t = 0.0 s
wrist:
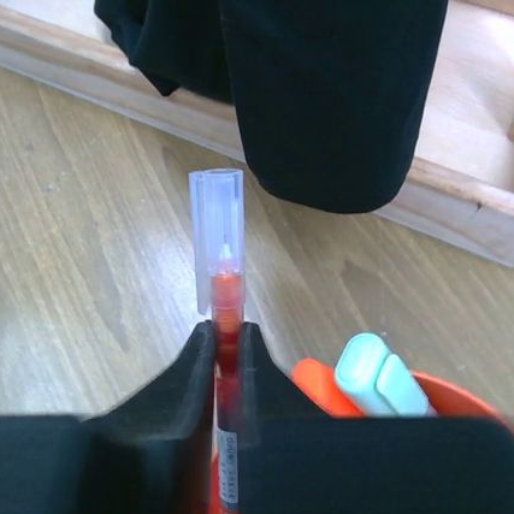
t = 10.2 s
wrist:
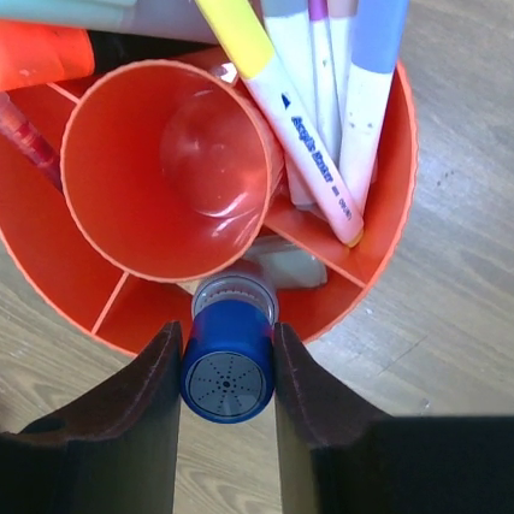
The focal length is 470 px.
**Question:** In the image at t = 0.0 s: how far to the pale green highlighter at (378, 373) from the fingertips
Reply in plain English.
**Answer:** Looks like 53 millimetres.

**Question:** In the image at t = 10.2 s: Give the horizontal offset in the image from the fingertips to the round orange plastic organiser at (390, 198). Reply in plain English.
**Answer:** Around 57 millimetres to the right.

